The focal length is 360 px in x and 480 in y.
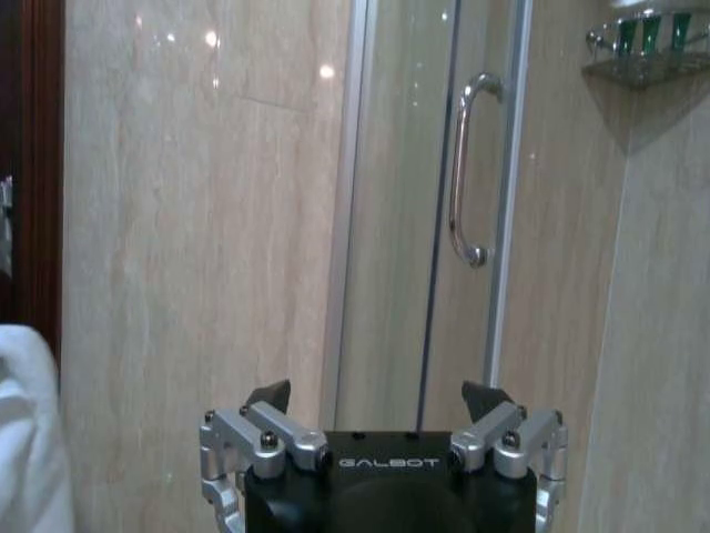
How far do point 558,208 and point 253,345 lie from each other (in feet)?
2.69

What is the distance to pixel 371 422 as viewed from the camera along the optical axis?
0.83 m

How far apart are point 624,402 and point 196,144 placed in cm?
113.6

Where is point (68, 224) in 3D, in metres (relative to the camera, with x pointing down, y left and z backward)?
(-0.059, 0.519, -0.640)

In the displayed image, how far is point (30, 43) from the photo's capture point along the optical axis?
594 millimetres

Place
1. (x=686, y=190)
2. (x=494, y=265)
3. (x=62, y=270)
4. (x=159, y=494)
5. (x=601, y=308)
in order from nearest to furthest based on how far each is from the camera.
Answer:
(x=494, y=265) → (x=62, y=270) → (x=159, y=494) → (x=686, y=190) → (x=601, y=308)

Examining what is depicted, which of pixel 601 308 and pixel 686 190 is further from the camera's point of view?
pixel 601 308

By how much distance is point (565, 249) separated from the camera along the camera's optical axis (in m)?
0.98

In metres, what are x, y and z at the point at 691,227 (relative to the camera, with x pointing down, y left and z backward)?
(-0.074, -0.790, -0.848)

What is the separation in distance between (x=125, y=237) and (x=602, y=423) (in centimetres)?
121.4

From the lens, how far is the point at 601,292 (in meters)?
1.02

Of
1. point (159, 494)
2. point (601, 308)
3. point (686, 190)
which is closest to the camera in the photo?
point (159, 494)

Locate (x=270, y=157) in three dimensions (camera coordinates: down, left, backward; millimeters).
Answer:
(-171, 180, -734)

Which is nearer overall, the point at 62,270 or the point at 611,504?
the point at 62,270

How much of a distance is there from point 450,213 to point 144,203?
0.57 meters

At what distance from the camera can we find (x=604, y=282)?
101.9 cm

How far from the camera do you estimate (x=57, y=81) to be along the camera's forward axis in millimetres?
605

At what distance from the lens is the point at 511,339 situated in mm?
939

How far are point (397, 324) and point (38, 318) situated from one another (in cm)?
68.7

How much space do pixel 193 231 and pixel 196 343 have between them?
16.9cm

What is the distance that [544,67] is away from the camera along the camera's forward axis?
35.75 inches

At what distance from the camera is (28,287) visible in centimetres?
61.8

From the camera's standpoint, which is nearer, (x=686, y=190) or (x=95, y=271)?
(x=95, y=271)
